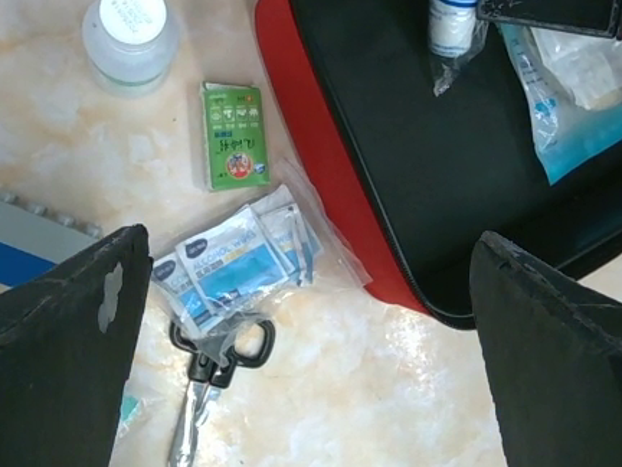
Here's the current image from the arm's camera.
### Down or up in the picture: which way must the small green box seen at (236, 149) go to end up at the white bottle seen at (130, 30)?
Up

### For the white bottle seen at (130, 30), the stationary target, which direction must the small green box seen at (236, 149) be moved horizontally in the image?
Left

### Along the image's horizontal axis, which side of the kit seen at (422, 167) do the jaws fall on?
Left

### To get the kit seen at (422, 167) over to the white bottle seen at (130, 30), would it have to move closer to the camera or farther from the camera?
Closer

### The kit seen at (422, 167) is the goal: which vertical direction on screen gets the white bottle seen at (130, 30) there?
Down

